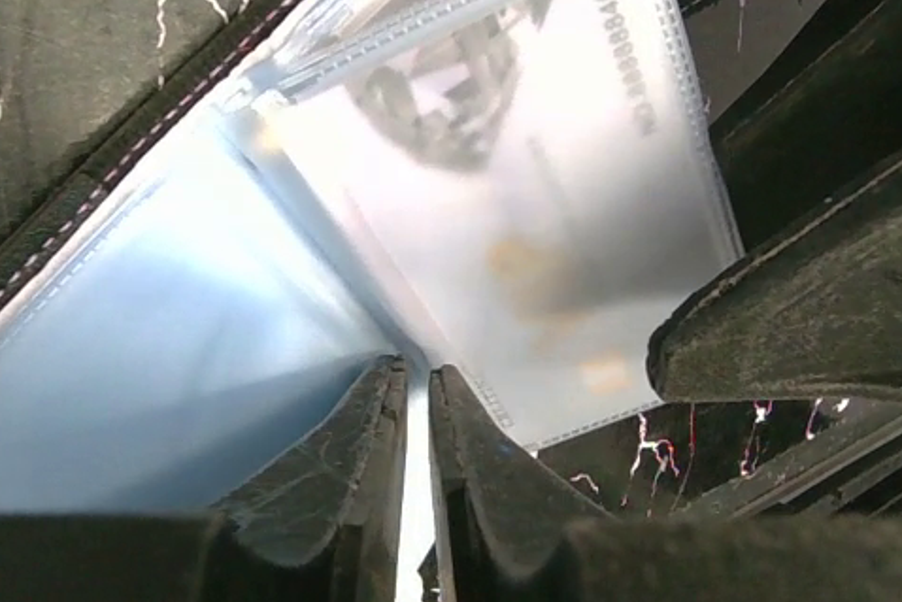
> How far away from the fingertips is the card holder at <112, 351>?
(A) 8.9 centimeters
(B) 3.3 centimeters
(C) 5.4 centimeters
C
